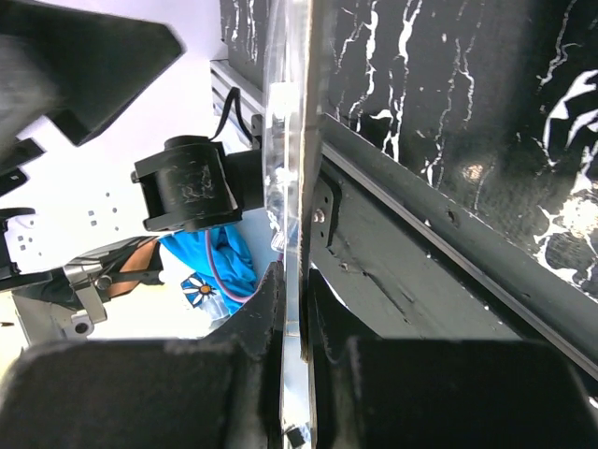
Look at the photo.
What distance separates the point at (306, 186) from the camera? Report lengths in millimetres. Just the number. 98
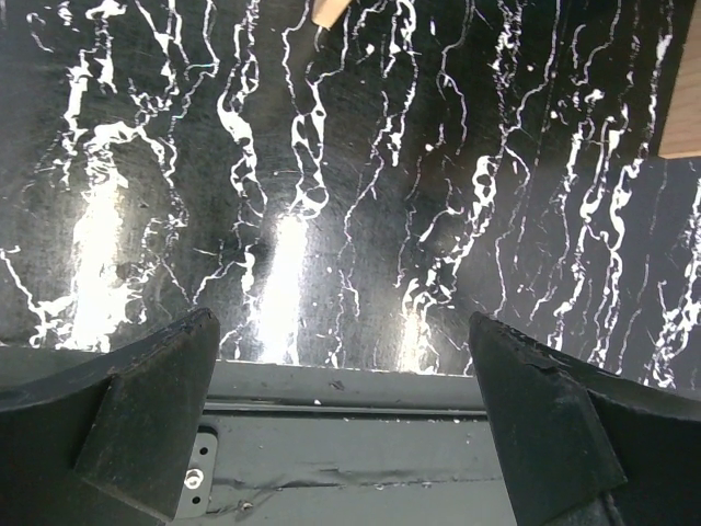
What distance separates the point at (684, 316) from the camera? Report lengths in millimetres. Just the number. 496
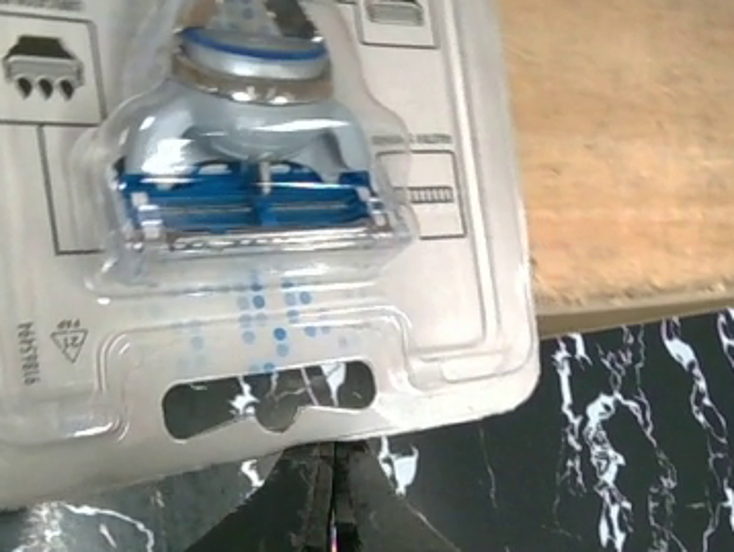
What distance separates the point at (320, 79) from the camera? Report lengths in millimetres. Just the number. 121
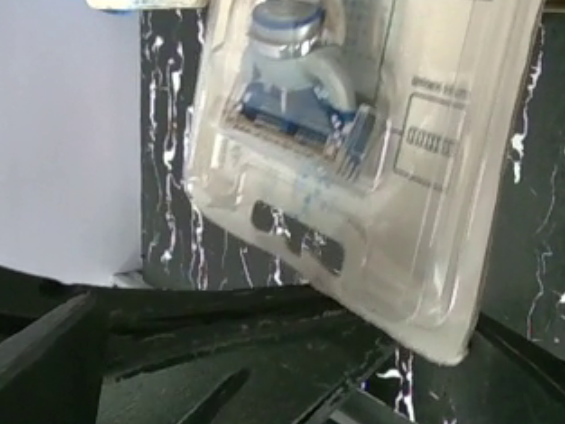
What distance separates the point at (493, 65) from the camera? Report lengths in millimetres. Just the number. 118
